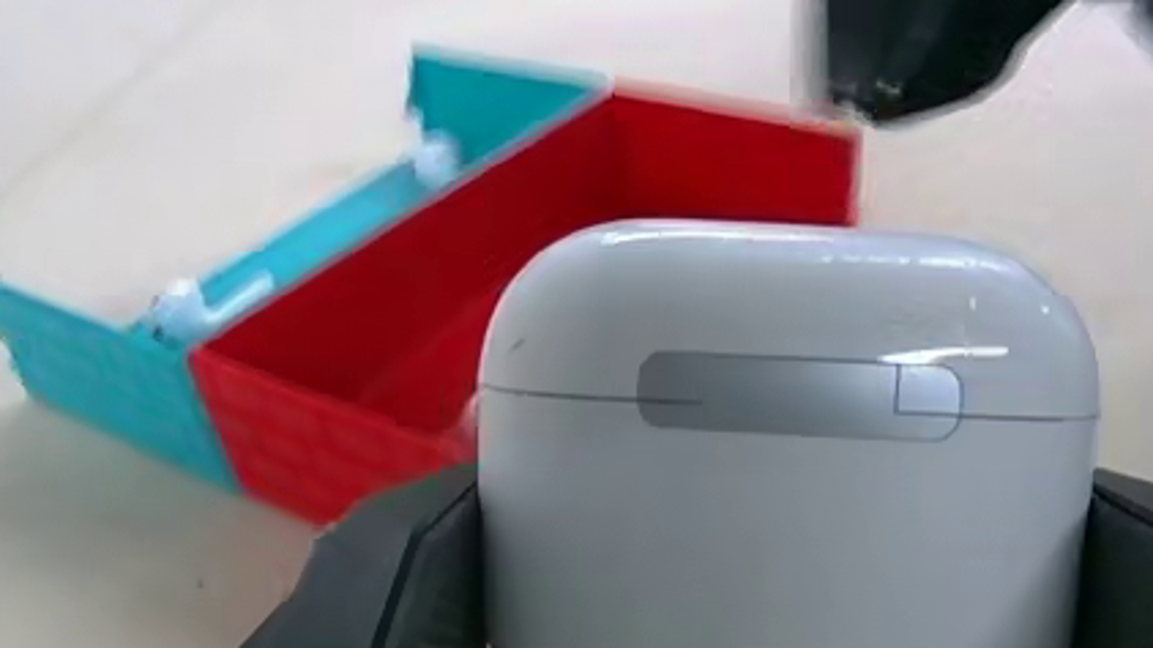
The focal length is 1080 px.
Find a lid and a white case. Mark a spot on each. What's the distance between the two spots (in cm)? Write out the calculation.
Lid: pixel (632, 310), depth: about 8.6 cm
White case: pixel (785, 455), depth: about 8.7 cm
Offset across the image: about 1.7 cm
Depth offset = 8.7 - 8.6 = 0.1 cm
Distance = sqrt(offset across the image^2 + depth offset^2) = sqrt(1.7^2 + 0.1^2) = 1.7 cm
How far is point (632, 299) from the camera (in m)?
0.09
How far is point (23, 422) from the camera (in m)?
0.27
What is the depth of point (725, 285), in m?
0.09
